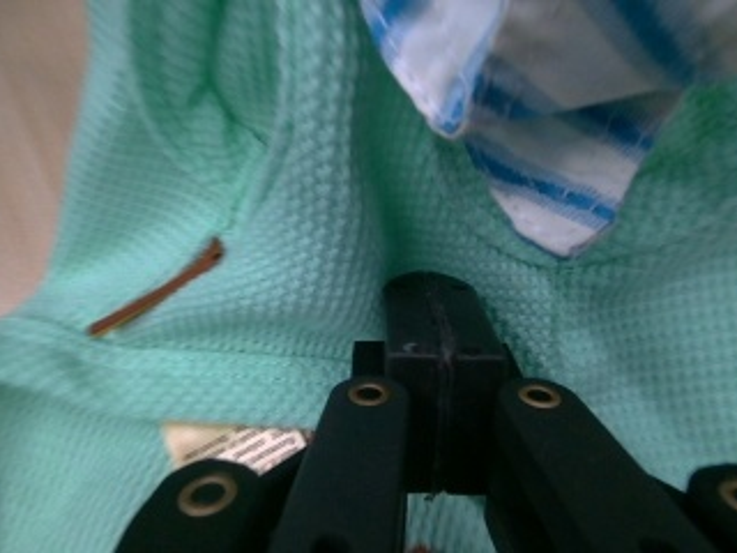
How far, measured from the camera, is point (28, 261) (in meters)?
0.135

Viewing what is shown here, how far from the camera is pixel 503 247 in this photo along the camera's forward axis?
3.74 inches

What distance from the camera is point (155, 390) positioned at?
11.5 centimetres

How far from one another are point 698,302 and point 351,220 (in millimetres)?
65

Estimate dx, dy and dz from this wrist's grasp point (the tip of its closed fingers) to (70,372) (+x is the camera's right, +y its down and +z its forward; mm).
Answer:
(-81, 16, 6)

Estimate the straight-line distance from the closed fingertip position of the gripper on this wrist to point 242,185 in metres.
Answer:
0.052

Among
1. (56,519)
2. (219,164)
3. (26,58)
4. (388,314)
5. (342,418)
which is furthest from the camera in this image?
(26,58)

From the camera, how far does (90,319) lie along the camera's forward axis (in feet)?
0.409

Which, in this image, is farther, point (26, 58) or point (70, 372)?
point (26, 58)

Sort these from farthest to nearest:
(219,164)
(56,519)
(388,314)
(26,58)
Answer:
(26,58)
(219,164)
(56,519)
(388,314)

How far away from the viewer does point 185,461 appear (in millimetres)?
94

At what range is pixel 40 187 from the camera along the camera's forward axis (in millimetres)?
145

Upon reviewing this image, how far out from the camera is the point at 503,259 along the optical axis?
0.096m

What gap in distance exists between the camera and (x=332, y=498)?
0.050 meters

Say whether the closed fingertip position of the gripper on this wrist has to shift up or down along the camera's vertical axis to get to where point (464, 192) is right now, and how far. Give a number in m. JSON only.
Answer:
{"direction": "up", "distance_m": 0.022}

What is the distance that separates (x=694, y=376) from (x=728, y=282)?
0.062 feet

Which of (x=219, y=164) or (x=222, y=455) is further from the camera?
(x=219, y=164)

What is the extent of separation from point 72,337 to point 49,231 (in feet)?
0.115

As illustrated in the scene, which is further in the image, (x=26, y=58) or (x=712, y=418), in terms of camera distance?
(x=26, y=58)

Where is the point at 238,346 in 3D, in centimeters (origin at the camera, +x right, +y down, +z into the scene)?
(-2.6, 1.4, 9.9)

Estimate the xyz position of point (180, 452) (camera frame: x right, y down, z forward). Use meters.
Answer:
(-0.036, 0.034, 0.096)

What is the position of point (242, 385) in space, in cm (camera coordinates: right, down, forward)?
(-2.4, 2.1, 9.5)

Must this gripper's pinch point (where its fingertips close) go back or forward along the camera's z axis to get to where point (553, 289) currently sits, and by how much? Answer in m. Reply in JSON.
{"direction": "back", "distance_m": 0.018}

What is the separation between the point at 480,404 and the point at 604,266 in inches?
1.63

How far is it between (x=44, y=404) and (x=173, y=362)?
1.52 inches

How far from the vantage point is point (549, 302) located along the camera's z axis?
0.094 metres
